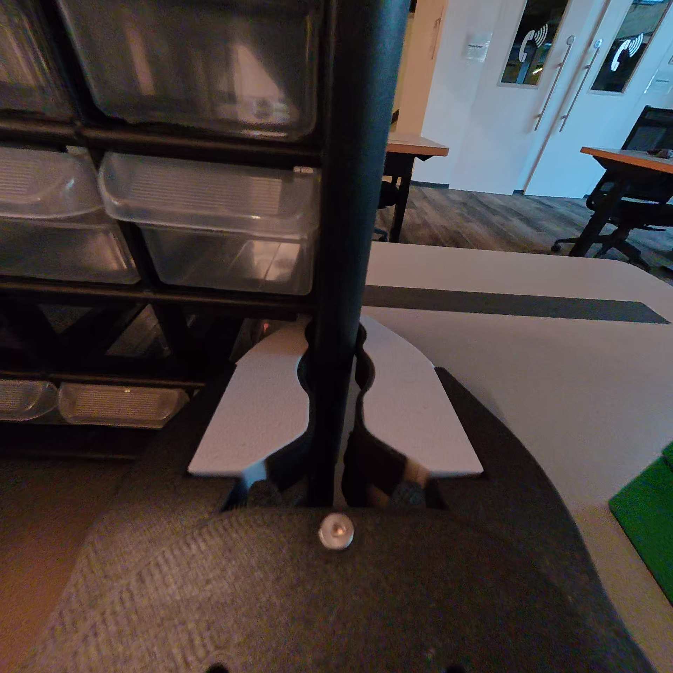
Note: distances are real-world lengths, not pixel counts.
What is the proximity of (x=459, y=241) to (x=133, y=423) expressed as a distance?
279.2cm

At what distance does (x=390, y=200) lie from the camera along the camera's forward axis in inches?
68.99

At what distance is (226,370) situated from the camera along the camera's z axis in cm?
9.1

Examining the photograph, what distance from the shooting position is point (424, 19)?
3619 millimetres

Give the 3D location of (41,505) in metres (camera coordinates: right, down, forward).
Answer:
(-0.149, 0.086, 0.143)

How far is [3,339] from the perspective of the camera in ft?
0.440

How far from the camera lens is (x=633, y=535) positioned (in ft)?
0.486

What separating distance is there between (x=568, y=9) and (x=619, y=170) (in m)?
2.923

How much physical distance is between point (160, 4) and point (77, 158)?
0.138 ft

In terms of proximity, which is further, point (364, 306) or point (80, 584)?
point (364, 306)

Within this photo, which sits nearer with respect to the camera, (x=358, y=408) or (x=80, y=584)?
(x=80, y=584)

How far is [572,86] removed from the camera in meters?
3.392

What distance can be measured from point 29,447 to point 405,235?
8.871ft

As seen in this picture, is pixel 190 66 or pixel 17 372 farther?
pixel 17 372

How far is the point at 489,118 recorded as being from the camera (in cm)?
360.3

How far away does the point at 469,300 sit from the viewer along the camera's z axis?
1.096ft

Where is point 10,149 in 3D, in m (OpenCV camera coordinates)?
(-0.084, -0.048, 0.072)

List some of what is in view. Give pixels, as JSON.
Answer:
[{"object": "rolling office chair", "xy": [619, 218]}]
